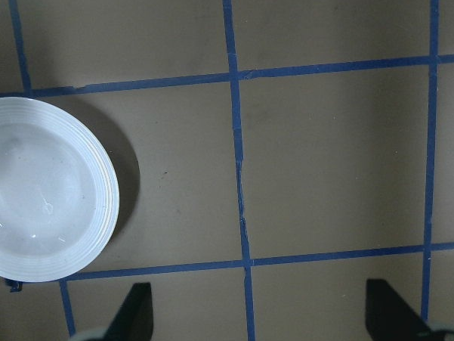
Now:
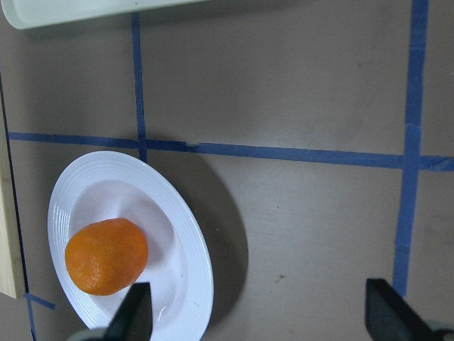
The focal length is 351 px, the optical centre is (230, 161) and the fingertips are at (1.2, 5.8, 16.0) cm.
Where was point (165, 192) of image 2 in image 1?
[64, 122]
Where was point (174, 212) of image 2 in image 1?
[76, 138]
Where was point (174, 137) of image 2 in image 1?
[62, 84]
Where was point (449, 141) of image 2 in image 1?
[251, 61]
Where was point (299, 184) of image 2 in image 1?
[168, 103]
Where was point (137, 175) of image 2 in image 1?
[36, 113]
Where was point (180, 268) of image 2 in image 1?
[80, 191]
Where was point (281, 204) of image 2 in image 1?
[158, 120]
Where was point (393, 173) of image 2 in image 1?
[225, 84]
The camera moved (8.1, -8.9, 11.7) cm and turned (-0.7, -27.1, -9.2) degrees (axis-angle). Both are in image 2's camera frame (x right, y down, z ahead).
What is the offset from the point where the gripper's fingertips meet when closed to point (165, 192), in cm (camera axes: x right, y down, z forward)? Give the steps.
In image 1: (64, 122)
Lens distortion: small
Corrected for the turn = (64, 122) rotated by (0.7, 27.1, 9.2) degrees = (248, 110)
Parallax in x = 248 - 165 = 83 px
Pixels from centre = 248 - 230 = 18 px
Depth = (focal length * move right - pixels from centre * move ahead) / parallax = (351 * 8.1 - 18 * 11.7) / 83 = (2843.1 - 210.6) / 83 = 2632.5 / 83 = 31.7 cm
Right of the camera = (x - centre x) * depth / focal length = (165 - 230) * 31.7 / 351 = -5.9 cm
Down from the camera = (y - centre y) * depth / focal length = (192 - 161) * 31.7 / 351 = 2.8 cm
Offset = (right, down, depth) - fingertips = (-5.9, 2.8, 31.7) - (1.2, 5.8, 16.0) = (-7.1, -3.0, 15.7) cm
Between the fingers? no
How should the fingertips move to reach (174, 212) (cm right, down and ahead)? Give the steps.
In image 1: (76, 138)
Lens distortion: small
Corrected for the turn = (76, 138) rotated by (0.7, 27.1, 9.2) degrees = (256, 126)
Parallax in y = 126 - 212 = -86 px
Pixels from centre = 126 - 161 = -35 px
Depth = (focal length * move down - pixels from centre * move ahead) / parallax = (351 * (-8.9) - (-35) * 11.7) / (-86) = (-3123.9 - (-409.5)) / (-86) = -2714.4 / (-86) = 31.6 cm
Right of the camera = (x - centre x) * depth / focal length = (174 - 230) * 31.6 / 351 = -5.0 cm
Down from the camera = (y - centre y) * depth / focal length = (212 - 161) * 31.6 / 351 = 4.6 cm
Offset = (right, down, depth) - fingertips = (-5.0, 4.6, 31.6) - (1.2, 5.8, 16.0) = (-6.2, -1.2, 15.6) cm
Between the fingers? no
